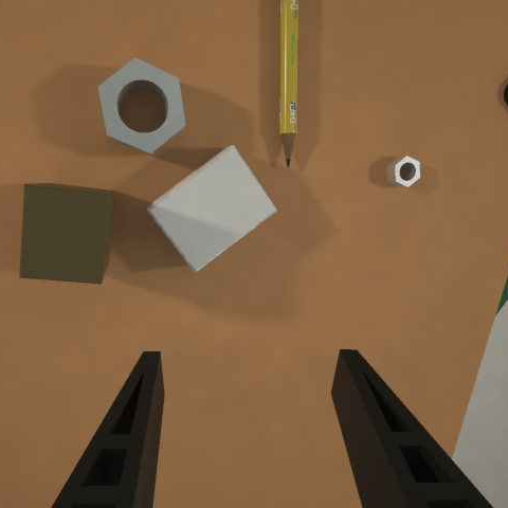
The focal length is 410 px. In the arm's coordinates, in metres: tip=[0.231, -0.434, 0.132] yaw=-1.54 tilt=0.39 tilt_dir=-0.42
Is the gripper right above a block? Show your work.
Block: at (212, 207)
Going straight down, the gripper lands at: (192, 274)
Error right in the picture ~ 0.007 m
Error up in the picture ~ 0.041 m
Picture right, in the arm's axes = (cos(yaw), sin(yaw)) = (cos(-1.54), sin(-1.54)) = (0.031, -1.000)
Picture up, in the arm's axes = (-sin(yaw), cos(yaw)) = (1.000, 0.031)
Move = error right * picture right + error up * picture up = 0.007 * (0.031, -1.000) + 0.041 * (1.000, 0.031) = (0.041, -0.006) m
Target = tip + move = (0.231, -0.434) + (0.041, -0.006) = (0.272, -0.440) m
Distance to move = sqrt(0.041**2 + (-0.006)**2) = 0.041 m
Lined up (within 0.02 m)? 0.041 >= 0.02, so no
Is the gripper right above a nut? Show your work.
Nut: at (150, 83)
Going straight down, the gripper lands at: (192, 274)
Error right in the picture ~ -0.022 m
Error up in the picture ~ 0.102 m
Picture right, in the arm's axes = (cos(yaw), sin(yaw)) = (cos(-1.54), sin(-1.54)) = (0.031, -1.000)
Picture up, in the arm's axes = (-sin(yaw), cos(yaw)) = (1.000, 0.031)
Move = error right * picture right + error up * picture up = -0.022 * (0.031, -1.000) + 0.102 * (1.000, 0.031) = (0.101, 0.025) m
Target = tip + move = (0.231, -0.434) + (0.101, 0.025) = (0.332, -0.409) m
Distance to move = sqrt(0.101**2 + 0.025**2) = 0.104 m
Lined up (within 0.02 m)? 0.104 >= 0.02, so no
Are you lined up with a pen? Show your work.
Pen: at (288, 74)
Going straight down, the gripper lands at: (192, 274)
Error right in the picture ~ 0.051 m
Error up in the picture ~ 0.110 m
Picture right, in the arm's axes = (cos(yaw), sin(yaw)) = (cos(-1.54), sin(-1.54)) = (0.031, -1.000)
Picture up, in the arm's axes = (-sin(yaw), cos(yaw)) = (1.000, 0.031)
Move = error right * picture right + error up * picture up = 0.051 * (0.031, -1.000) + 0.110 * (1.000, 0.031) = (0.112, -0.048) m
Target = tip + move = (0.231, -0.434) + (0.112, -0.048) = (0.343, -0.482) m
Distance to move = sqrt(0.112**2 + (-0.048)**2) = 0.122 m
Lined up (within 0.02 m)? 0.122 >= 0.02, so no
